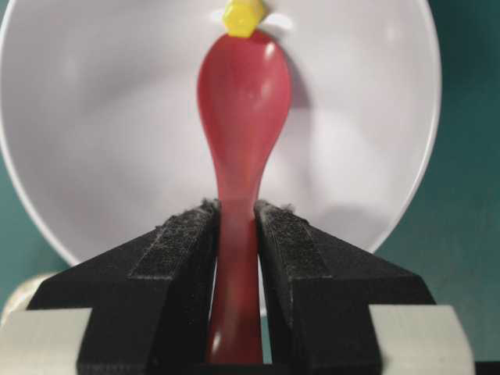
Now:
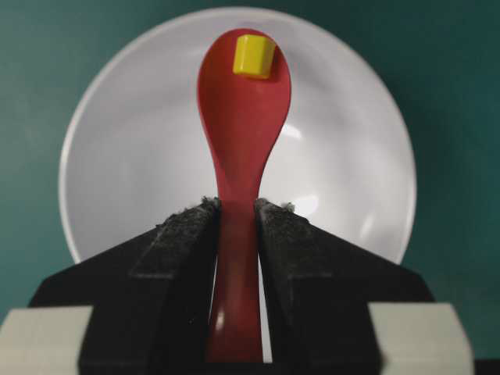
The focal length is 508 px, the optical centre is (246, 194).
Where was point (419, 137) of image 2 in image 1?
[447, 28]
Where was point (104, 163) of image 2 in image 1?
[54, 71]
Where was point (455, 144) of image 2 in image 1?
[491, 36]
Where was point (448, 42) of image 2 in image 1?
out of view
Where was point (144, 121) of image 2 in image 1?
[103, 17]
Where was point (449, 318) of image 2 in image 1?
on the gripper
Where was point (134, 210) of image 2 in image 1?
[100, 129]
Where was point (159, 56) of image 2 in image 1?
out of view
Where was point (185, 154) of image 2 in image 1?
[159, 58]
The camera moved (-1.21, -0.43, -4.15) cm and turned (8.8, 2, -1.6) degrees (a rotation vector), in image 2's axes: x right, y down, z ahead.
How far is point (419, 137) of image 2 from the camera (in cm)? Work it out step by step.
Same point in image 1: (447, 28)
Lens distortion: small
With the camera's turn undone = (447, 28) rotated by (-8.8, -2, 1.6) degrees = (423, 117)
Shift in y = 117 - 137 = -20 px
Pixels from centre = 117 - 194 = -77 px
Depth = (focal length * move down - pixels from centre * move ahead) / shift = (508 * (-0.43) - (-77) * (-4.15)) / (-20) = (-218.44 - 319.55) / (-20) = -537.99 / (-20) = 26.9 cm
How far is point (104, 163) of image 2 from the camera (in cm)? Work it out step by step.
Same point in image 1: (54, 71)
Lens distortion: small
With the camera's turn undone = (54, 71) rotated by (-8.8, -2, 1.6) degrees = (41, 145)
Shift in x = 41 - 104 = -63 px
Pixels from centre = 41 - 246 = -205 px
Depth = (focal length * move right - pixels from centre * move ahead) / shift = (508 * (-1.21) - (-205) * (-4.15)) / (-63) = (-614.68 - 850.75) / (-63) = -1465.43 / (-63) = 23.3 cm
